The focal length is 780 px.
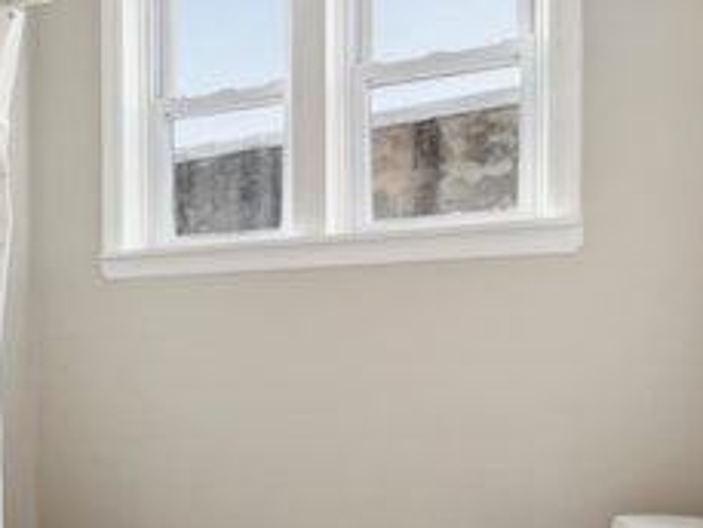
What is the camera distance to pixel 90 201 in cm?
238

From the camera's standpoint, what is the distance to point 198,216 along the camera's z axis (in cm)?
241

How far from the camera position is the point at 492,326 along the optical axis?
206 centimetres

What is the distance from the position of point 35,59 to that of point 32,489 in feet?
4.62

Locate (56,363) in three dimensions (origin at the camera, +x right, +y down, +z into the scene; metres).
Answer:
(-0.94, 0.31, 2.34)

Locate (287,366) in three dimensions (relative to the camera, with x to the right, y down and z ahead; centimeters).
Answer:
(-19, 28, 215)

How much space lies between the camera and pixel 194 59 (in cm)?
250

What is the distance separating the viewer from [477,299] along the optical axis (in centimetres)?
207

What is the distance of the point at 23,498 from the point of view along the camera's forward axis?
226 centimetres

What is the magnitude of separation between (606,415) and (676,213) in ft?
1.56

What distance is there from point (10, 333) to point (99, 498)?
0.59m

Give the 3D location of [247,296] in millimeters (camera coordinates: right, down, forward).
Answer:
(-305, 93, 2201)

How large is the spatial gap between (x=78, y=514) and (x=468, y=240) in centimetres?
139

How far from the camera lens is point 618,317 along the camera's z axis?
79.1 inches

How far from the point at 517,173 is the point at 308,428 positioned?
2.75 feet

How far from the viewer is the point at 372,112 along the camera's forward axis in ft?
7.64

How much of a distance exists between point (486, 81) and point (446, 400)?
2.76 feet

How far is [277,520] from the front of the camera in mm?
2107
